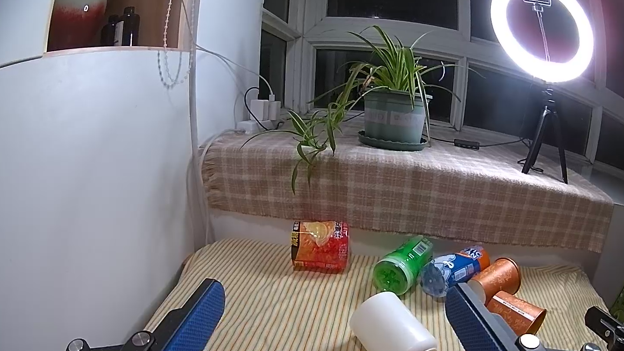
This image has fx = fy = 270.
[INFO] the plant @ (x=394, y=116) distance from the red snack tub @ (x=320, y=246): 28.8 centimetres.
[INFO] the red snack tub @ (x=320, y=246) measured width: 9.5 centimetres.
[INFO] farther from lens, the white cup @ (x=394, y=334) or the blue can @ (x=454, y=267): The blue can.
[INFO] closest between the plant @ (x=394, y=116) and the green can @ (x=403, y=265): The green can.
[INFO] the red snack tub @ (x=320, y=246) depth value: 43.6 centimetres.
